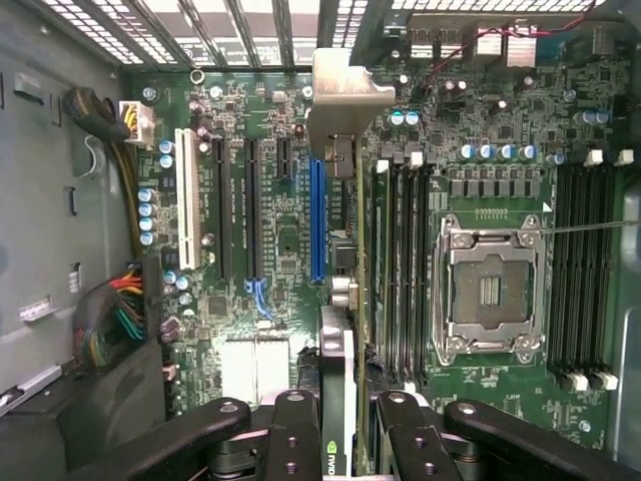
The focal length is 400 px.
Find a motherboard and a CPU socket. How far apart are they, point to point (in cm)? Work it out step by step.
Motherboard: pixel (488, 159), depth ≈ 25.6 cm
CPU socket: pixel (488, 276), depth ≈ 26.2 cm
Gap in the image plane ≈ 7.6 cm
Depth gap = 26.2 - 25.6 = 0.6 cm
Total distance = sqrt(gap in the image plane^2 + depth gap^2) = sqrt(7.6^2 + 0.6^2) = 7.6 cm
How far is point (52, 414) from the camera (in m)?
0.147
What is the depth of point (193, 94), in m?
0.247
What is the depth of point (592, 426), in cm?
27.9
